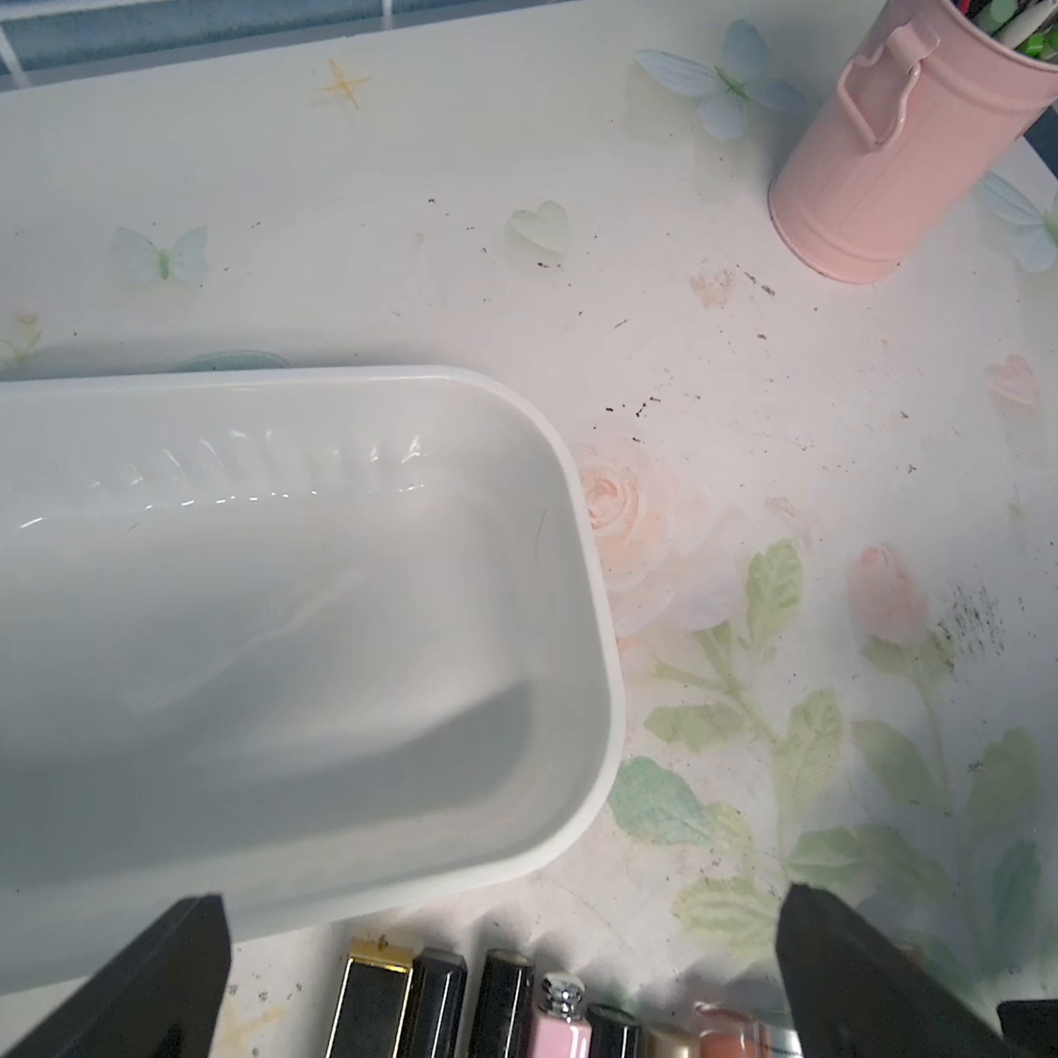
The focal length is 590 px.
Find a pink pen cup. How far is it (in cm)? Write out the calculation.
Position in the image: (891, 166)
Endpoints: (859, 49), (983, 174)
Span in pixels = √((983 − 859)² + (174 − 49)²) = 176 px
Actual span ≈ 8.3 cm
Depth = focal length × actual span / span in pixels = 590 × 8.3 / 176 = 27.8 cm
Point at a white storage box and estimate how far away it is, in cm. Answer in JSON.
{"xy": [589, 567], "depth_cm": 20.3}
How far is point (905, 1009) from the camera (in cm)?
6.5
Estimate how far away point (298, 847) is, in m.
0.219
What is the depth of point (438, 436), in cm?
24.7
